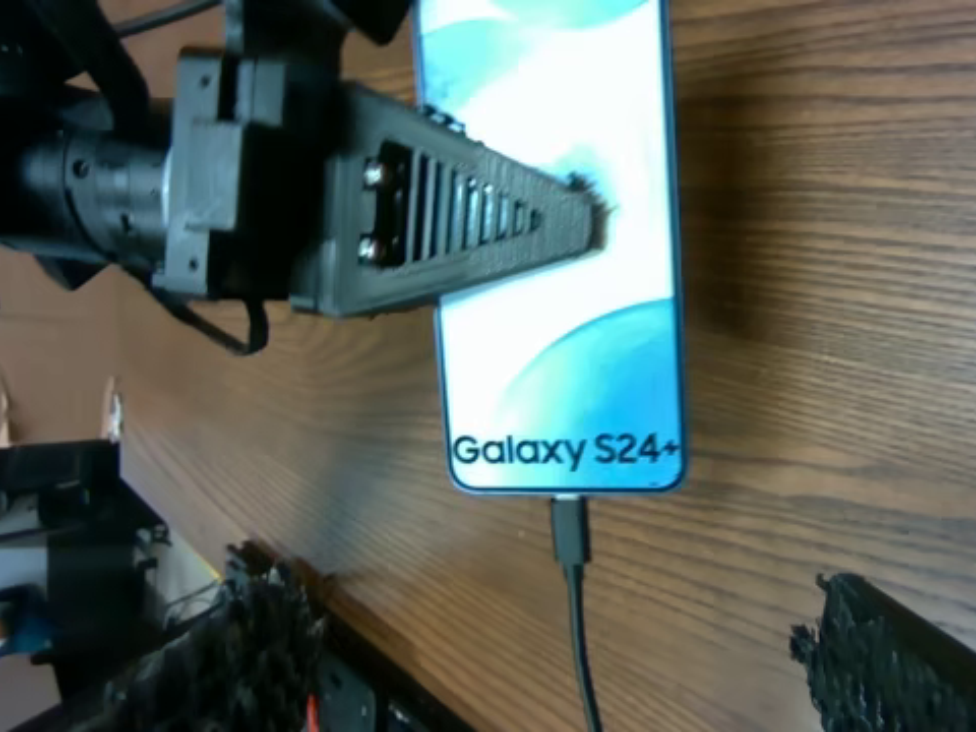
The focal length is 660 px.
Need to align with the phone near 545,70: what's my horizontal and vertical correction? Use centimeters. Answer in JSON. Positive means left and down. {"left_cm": 1.0, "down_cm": -6.9}
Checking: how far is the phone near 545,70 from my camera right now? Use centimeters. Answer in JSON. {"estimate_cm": 18.4}
